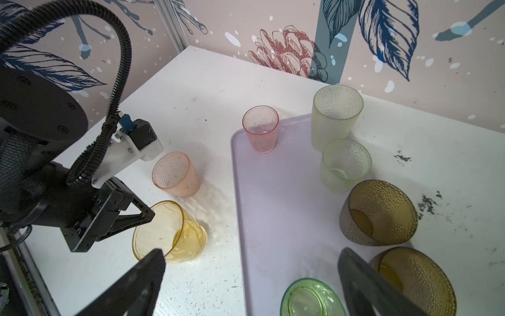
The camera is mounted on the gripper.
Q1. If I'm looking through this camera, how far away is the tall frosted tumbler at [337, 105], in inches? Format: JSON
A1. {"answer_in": 13.5}

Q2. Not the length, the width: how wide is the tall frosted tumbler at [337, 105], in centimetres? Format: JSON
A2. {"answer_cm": 7.2}

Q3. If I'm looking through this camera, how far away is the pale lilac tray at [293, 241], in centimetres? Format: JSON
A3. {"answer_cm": 31.0}

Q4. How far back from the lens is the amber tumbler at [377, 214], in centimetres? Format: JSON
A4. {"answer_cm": 28.4}

